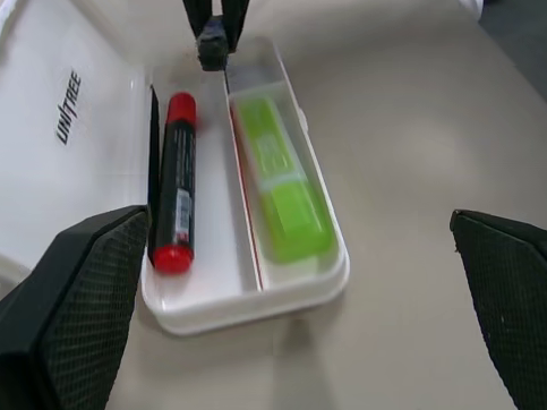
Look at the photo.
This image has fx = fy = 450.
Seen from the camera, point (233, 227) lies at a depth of 22 cm.
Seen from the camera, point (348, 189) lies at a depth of 22 cm.
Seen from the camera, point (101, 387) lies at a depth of 7 cm.
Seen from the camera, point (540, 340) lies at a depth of 7 cm.
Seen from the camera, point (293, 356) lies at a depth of 17 cm.
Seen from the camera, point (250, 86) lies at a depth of 28 cm.
